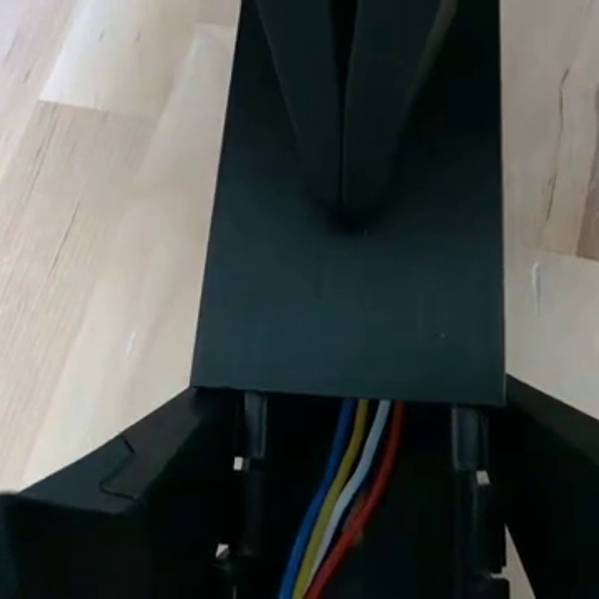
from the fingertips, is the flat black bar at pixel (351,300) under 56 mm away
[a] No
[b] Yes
[b]

